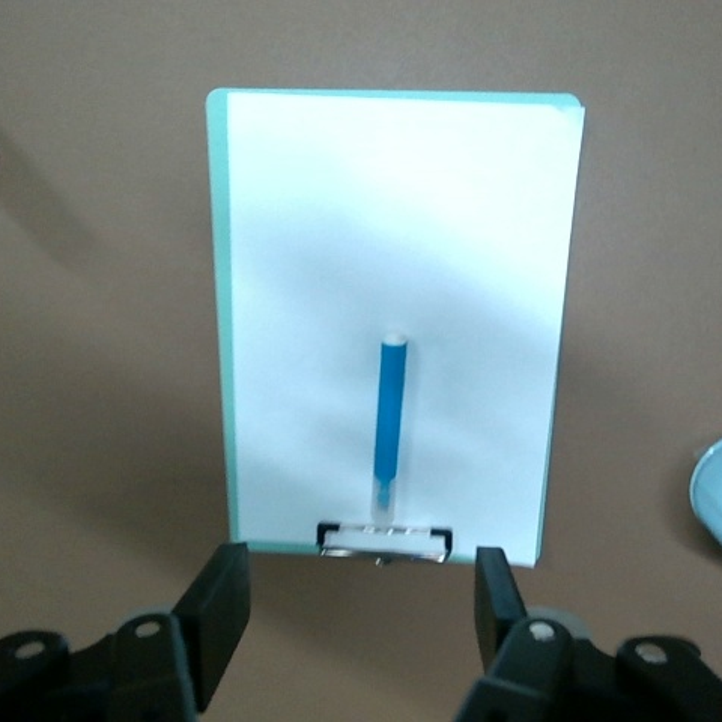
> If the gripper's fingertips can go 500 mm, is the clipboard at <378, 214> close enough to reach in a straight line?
yes
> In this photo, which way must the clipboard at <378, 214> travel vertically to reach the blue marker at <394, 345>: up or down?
down
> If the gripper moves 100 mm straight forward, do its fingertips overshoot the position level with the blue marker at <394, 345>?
no
